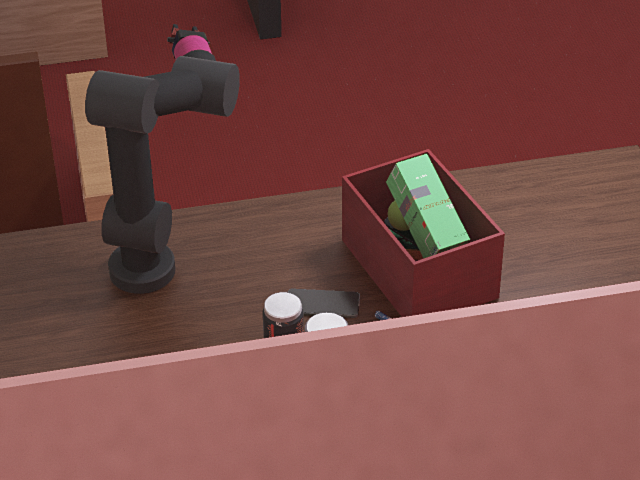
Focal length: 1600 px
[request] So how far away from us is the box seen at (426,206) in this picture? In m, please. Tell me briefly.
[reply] 3.07 m or so.
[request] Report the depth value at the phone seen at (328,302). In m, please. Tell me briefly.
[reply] That's 3.17 m.
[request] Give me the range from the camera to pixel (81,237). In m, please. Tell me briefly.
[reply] Depth: 3.34 m.
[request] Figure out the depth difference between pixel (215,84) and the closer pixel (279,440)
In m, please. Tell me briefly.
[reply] The gap is 0.52 m.
